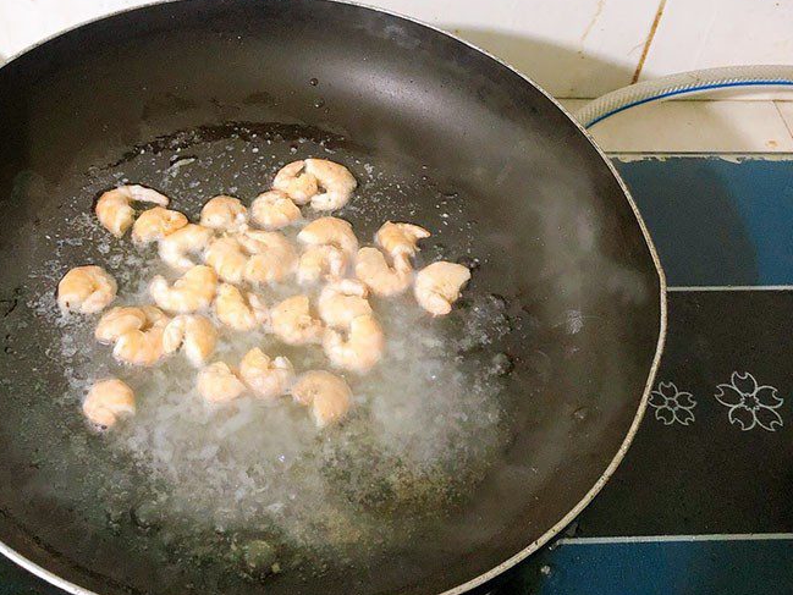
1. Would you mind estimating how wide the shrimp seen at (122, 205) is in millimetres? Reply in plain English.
Width-wise, the shrimp seen at (122, 205) comes in at 17 millimeters.
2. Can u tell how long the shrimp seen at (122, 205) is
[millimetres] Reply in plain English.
End to end, the shrimp seen at (122, 205) spans about 28 millimeters.
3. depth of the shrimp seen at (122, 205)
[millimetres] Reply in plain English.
The distance from the camera to the shrimp seen at (122, 205) comes out to 583 millimeters.
